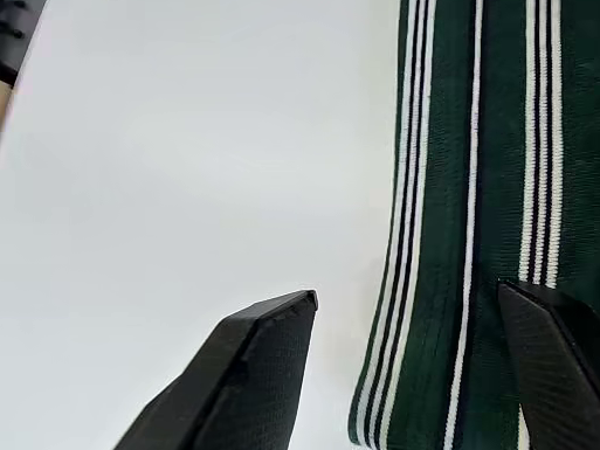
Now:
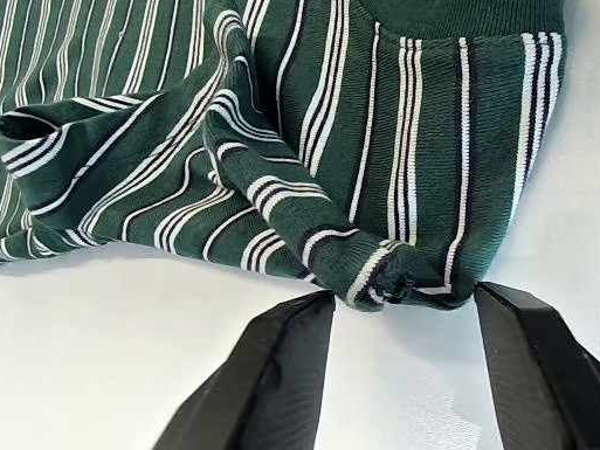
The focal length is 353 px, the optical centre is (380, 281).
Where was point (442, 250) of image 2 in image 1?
moved
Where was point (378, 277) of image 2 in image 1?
moved
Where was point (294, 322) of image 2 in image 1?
on the gripper
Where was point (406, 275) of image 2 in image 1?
moved
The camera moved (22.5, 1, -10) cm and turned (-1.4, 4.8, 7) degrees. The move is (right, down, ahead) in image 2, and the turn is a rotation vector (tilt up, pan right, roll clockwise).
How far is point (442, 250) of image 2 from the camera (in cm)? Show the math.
Same point in image 1: it moved, so can't triangulate
Estimated depth ~ 10.5 cm
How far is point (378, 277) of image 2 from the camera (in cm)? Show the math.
Same point in image 1: it moved, so can't triangulate
Estimated depth ~ 9.4 cm
